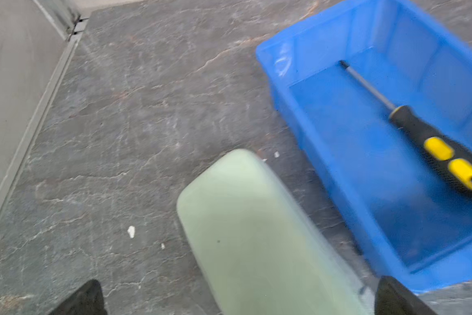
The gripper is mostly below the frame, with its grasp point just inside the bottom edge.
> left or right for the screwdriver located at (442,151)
Right
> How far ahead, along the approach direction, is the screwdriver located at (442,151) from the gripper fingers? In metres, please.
0.114 metres
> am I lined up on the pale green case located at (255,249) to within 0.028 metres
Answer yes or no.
No
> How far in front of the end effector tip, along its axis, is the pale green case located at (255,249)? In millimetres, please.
68 millimetres
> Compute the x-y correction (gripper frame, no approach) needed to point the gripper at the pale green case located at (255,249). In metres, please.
0.012 metres right / 0.045 metres down
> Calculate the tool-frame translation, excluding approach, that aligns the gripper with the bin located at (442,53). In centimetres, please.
15.9 centimetres right / 5.3 centimetres up
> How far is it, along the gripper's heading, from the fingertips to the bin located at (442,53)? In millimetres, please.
155 millimetres
